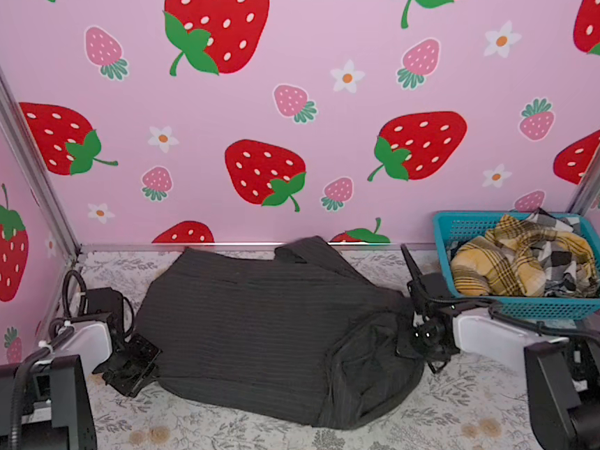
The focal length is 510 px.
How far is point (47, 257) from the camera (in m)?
1.18
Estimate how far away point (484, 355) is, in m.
0.70
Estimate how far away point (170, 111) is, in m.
1.00
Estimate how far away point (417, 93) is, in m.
0.97
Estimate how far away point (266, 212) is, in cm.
119.4
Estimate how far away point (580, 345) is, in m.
0.59
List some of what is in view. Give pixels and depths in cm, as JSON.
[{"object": "yellow plaid shirt", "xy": [506, 261], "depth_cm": 107.1}]
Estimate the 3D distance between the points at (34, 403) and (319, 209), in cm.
79.0
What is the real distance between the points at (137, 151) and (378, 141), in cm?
50.8
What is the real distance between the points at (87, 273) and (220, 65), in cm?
56.6
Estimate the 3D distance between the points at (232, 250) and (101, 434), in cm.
51.4
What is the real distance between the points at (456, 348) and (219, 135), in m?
0.64
